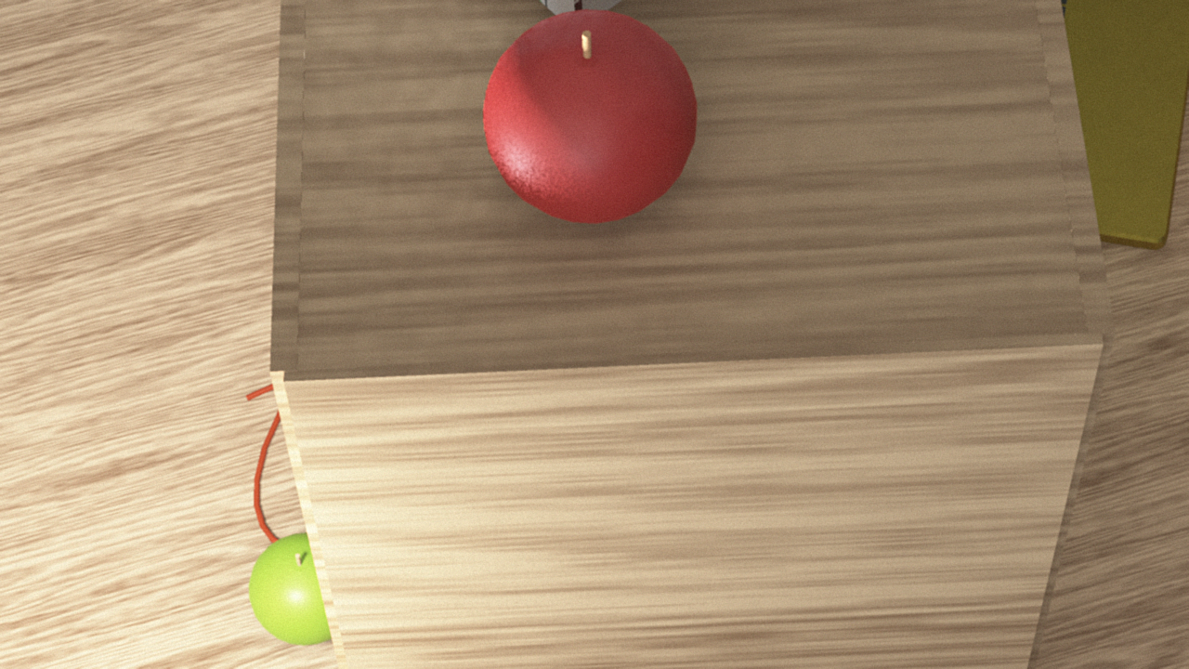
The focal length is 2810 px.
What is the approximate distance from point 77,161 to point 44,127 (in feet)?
0.121

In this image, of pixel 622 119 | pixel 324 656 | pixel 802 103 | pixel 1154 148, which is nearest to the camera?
pixel 622 119

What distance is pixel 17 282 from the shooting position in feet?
5.767

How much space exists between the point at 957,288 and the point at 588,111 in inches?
5.10

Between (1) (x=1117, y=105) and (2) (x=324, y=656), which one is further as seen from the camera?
(1) (x=1117, y=105)

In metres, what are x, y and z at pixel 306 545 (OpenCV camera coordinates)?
(-0.163, 0.119, 1.586)

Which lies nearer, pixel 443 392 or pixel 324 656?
pixel 443 392

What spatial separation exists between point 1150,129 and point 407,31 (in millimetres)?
949

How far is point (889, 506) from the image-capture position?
0.940 m

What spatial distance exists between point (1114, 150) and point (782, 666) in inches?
32.19

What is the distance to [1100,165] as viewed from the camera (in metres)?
1.770

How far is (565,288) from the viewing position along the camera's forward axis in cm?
87.5

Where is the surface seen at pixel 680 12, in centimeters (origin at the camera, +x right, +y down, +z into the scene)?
(2.9, -10.7, 93.3)

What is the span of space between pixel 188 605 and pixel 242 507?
0.070m

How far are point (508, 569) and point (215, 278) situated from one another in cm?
82.4

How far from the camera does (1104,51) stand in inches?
71.62

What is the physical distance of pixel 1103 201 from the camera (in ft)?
5.759

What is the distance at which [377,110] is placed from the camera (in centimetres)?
91.4

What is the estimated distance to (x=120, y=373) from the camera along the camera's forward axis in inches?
67.70

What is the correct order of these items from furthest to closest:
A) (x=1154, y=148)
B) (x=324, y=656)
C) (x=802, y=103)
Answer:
(x=1154, y=148)
(x=324, y=656)
(x=802, y=103)

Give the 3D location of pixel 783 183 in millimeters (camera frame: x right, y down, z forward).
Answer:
(60, -48, 894)

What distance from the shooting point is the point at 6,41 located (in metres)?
1.863
